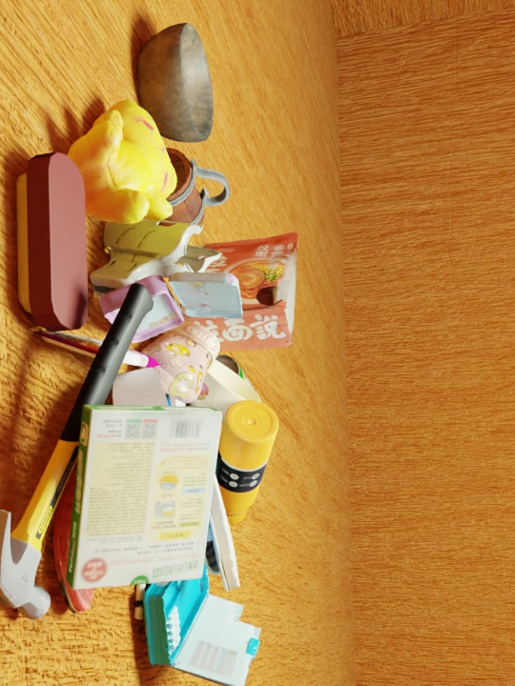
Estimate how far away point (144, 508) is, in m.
0.80
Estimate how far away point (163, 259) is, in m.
0.96
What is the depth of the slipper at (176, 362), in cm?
115.3
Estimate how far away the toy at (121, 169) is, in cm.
100.5
